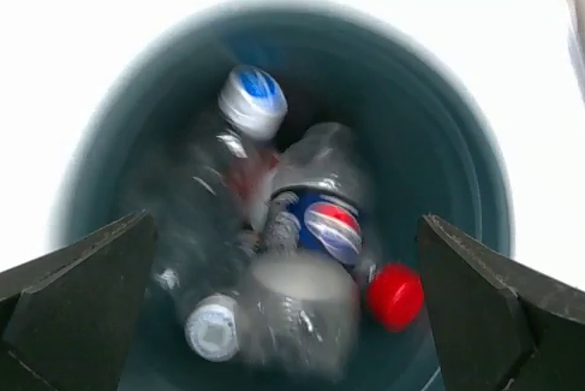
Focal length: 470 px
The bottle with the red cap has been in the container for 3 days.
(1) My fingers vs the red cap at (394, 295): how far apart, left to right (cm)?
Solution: right by 6.3 centimeters
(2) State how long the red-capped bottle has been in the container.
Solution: The red-capped bottle has been in the container for 3 days.
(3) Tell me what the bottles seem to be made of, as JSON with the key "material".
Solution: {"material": "plastic"}
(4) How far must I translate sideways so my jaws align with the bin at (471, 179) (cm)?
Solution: right by 10.5 centimeters
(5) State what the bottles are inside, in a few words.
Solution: In a dark teal round container.
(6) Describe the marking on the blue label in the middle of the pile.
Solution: It has a round emblem in red, white and blue.
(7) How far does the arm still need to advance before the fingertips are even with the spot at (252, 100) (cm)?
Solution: roughly 13.3 centimeters
